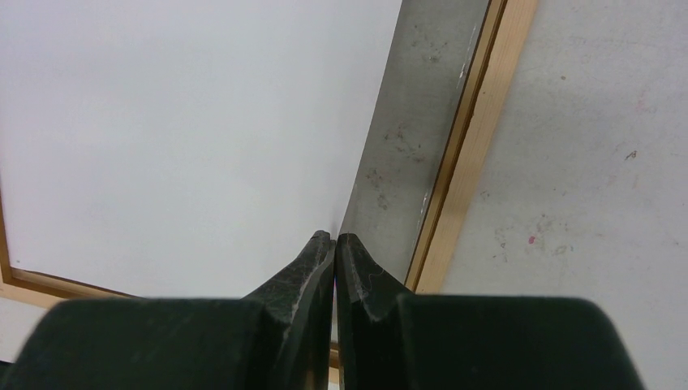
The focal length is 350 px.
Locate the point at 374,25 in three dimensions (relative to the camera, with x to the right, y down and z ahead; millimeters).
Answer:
(19, -97, 201)

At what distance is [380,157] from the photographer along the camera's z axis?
22.5 cm

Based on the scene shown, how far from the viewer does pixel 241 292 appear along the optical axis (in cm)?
26.8

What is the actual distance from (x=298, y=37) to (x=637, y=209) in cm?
23.3

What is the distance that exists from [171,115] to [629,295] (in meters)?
0.329

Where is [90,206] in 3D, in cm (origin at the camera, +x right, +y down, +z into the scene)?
(-18.5, 0.9, 25.7)

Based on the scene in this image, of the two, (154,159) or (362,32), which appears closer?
(362,32)

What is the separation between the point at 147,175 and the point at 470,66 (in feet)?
0.729

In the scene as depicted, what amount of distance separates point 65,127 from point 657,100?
0.371m

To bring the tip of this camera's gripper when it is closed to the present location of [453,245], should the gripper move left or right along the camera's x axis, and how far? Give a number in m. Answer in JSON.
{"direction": "right", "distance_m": 0.073}

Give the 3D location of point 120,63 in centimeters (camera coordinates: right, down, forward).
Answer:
(-14.1, -8.4, 22.3)

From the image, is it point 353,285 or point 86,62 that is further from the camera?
point 86,62

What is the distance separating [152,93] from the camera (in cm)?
22.6

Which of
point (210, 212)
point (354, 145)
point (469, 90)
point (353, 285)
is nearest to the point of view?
point (353, 285)

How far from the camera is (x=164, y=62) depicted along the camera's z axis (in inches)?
8.65

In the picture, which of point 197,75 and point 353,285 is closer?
point 353,285

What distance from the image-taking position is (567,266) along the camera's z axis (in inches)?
9.19

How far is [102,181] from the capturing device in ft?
0.817

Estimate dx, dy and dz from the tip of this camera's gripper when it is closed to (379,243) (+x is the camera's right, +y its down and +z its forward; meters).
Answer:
(0.029, 0.015, 0.095)

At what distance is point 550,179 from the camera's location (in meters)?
0.217

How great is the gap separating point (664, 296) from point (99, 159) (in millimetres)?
397

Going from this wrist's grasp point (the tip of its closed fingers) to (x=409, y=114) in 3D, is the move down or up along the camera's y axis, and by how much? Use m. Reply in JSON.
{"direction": "up", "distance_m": 0.067}

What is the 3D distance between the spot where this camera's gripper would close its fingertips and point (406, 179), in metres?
0.095

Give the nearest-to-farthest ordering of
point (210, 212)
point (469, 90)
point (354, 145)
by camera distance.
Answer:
point (469, 90)
point (354, 145)
point (210, 212)

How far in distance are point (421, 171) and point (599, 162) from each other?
0.347ft

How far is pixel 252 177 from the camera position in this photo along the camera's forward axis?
23.8 cm

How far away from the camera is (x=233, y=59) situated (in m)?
0.215
